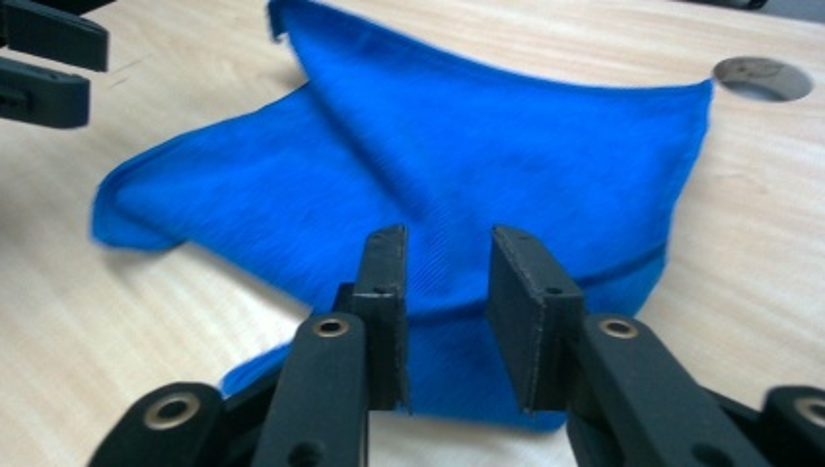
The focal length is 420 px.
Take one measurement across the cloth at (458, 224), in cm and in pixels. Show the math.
True size ≈ 26.1 cm
Edges: (129, 160), (664, 265)
Size in pixels = √((664 - 129)² + (265 - 160)²) = 545 px
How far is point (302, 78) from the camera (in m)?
0.300
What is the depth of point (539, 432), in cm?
14.0
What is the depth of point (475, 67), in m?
0.265
